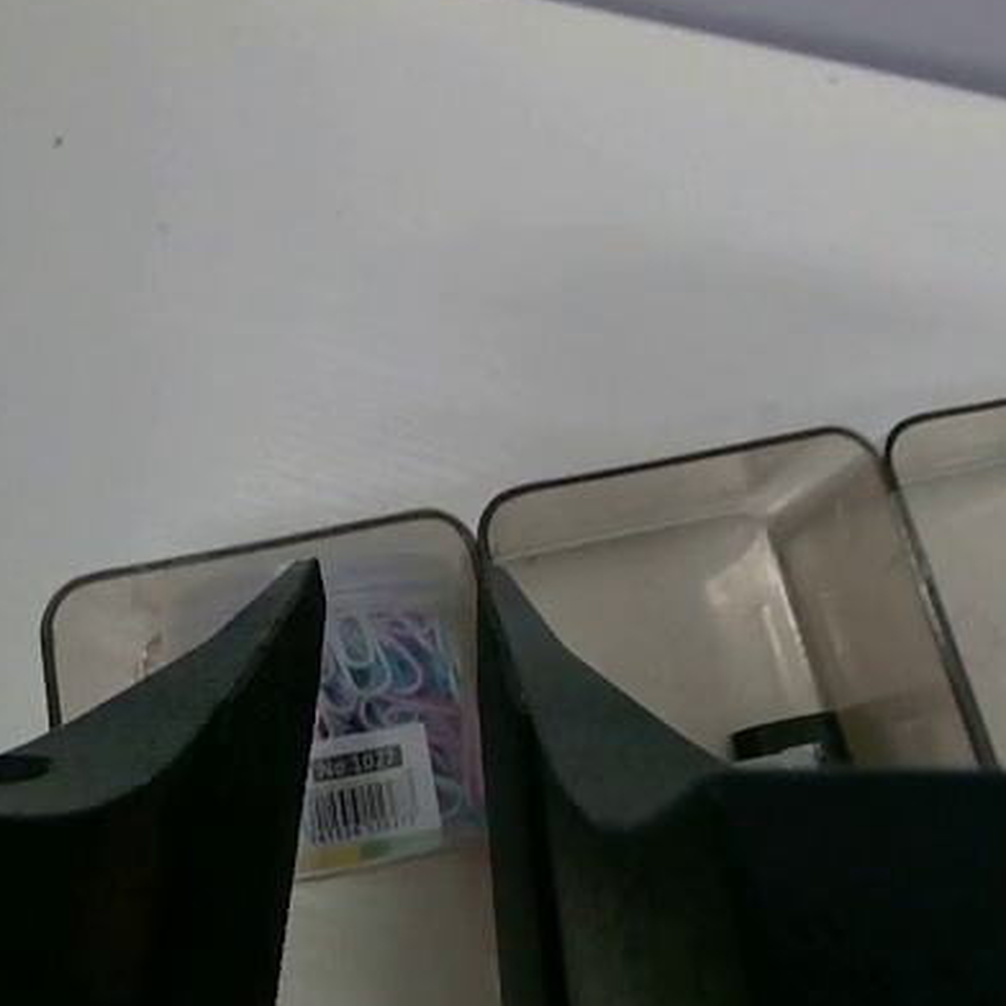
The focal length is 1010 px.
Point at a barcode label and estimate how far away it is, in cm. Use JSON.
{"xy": [368, 778], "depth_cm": 16.8}
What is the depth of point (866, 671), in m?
0.232
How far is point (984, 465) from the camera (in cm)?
24.9
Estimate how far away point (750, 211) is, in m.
0.268
